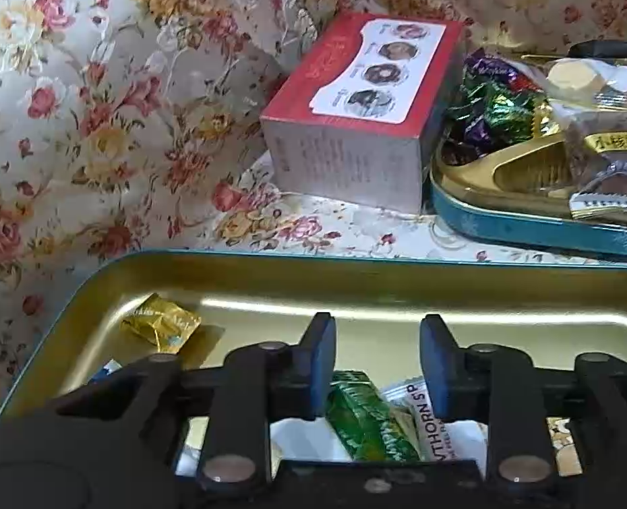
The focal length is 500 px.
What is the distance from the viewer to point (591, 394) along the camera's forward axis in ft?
0.237

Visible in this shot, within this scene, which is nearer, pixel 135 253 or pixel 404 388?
pixel 404 388

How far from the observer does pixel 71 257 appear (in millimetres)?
264

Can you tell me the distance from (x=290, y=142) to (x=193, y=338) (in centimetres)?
12.9

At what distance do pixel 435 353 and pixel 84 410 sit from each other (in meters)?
0.070

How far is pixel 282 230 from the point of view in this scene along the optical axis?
31.3 centimetres

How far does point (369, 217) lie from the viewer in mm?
309

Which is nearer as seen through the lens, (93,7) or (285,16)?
(93,7)

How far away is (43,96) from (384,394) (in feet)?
0.704

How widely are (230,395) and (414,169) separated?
0.223 metres

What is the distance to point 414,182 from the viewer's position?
0.937ft

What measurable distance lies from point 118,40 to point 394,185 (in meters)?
0.180

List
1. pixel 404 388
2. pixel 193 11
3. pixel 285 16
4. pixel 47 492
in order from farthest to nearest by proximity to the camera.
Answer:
pixel 285 16 > pixel 193 11 > pixel 404 388 > pixel 47 492

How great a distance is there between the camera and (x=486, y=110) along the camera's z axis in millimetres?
277

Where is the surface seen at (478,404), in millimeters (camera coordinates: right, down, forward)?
(30, 28, 87)

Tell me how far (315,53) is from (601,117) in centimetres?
19.4

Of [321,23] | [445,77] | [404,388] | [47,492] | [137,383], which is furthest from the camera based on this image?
[321,23]

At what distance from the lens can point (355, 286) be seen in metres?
0.250

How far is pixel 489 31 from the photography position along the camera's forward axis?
1.219 ft

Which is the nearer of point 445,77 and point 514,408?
point 514,408

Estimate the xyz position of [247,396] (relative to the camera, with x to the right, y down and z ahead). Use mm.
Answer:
(-11, 23, 78)

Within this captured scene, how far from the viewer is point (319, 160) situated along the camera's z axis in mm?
303

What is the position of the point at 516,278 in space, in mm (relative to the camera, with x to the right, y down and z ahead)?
(93, 12, 218)
